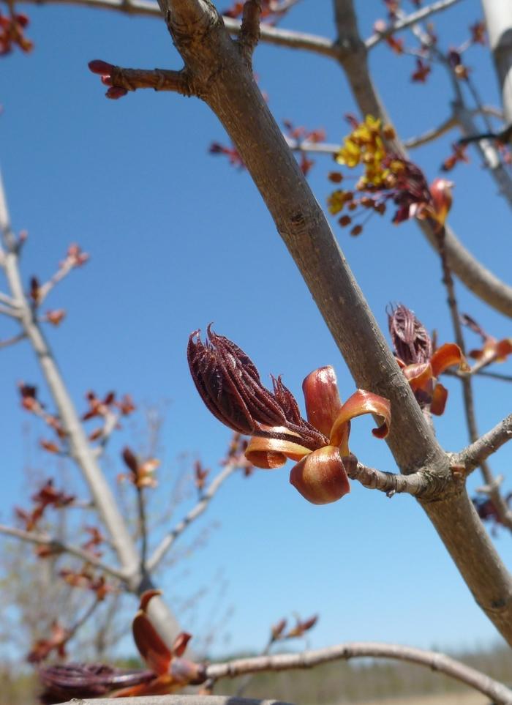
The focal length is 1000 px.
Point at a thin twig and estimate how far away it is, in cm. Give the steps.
Location: (189, 517)
Edges: (146, 568), (234, 464)
Size in pixels = √((234 − 146)² + (568 − 464)²) = 136 px
True size ≈ 6.0 cm
Depth = focal length × true size / size in pixels = 1000 × 6.0 / 136 = 44.1 cm
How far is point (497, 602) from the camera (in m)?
0.144
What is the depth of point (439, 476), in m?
0.135
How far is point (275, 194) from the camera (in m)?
0.130
